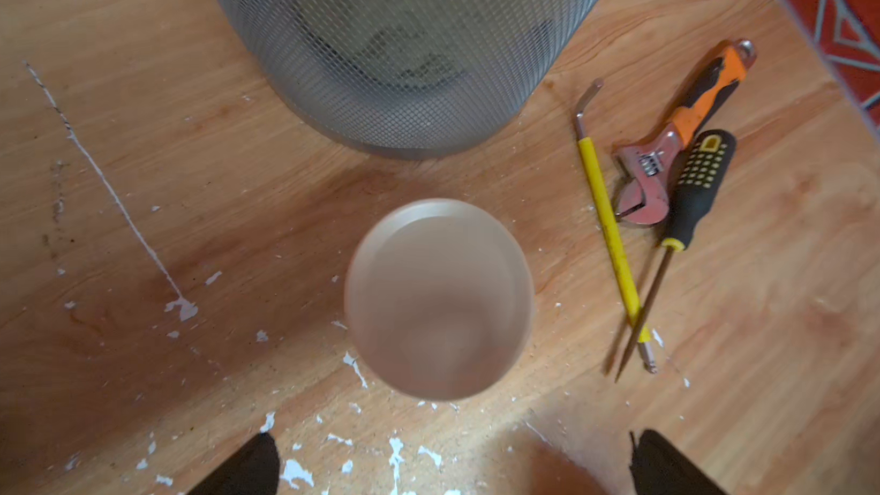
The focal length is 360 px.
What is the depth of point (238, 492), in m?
0.08
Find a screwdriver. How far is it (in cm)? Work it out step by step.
Pixel: (712, 150)
Opposite edges: (615, 381), (721, 129)
Size in the image = √((721 - 615)² + (381 - 129)²) = 273 px
Actual size ≈ 19.0 cm
Depth = focal length · actual size / size in the image = 360 · 19.0 / 273 = 25.1 cm
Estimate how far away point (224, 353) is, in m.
0.20
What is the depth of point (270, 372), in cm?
20.6
